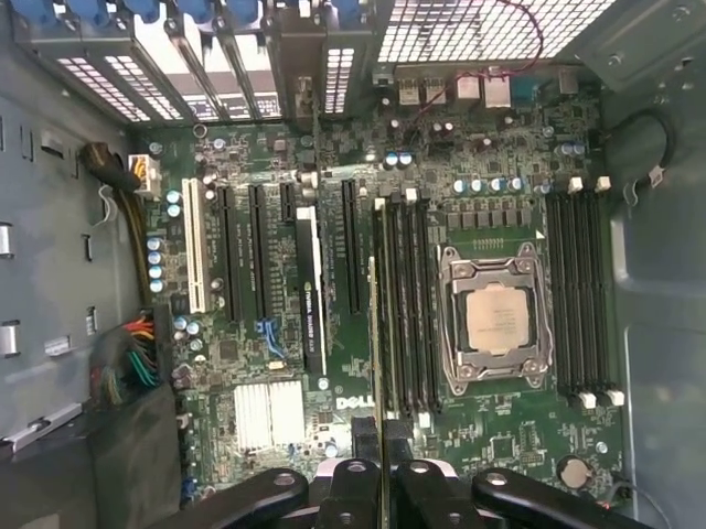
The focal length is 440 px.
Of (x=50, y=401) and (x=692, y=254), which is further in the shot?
(x=692, y=254)

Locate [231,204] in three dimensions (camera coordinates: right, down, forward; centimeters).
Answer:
(-7.9, -4.4, 28.6)

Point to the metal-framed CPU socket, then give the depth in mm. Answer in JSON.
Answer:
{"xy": [495, 320], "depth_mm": 298}

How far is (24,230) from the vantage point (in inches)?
7.07

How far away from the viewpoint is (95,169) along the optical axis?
0.736ft

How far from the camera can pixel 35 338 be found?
18.2 cm

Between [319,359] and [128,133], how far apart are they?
0.192 metres

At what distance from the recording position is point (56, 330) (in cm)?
19.7

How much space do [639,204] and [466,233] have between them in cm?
11.4

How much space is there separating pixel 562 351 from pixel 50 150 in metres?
0.326

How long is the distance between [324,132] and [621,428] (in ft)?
0.976

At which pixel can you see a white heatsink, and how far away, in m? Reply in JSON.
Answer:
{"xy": [267, 413], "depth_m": 0.284}

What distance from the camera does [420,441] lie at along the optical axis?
0.986ft

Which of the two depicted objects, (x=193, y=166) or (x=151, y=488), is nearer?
(x=151, y=488)

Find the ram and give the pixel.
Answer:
[374, 332]

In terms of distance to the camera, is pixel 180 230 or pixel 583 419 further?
pixel 583 419

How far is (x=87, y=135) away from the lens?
0.764ft

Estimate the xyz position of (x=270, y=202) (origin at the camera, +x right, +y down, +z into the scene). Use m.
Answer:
(-0.054, -0.046, 0.293)

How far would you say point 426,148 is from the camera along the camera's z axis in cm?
30.1

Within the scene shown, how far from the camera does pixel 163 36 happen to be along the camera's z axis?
18.6cm
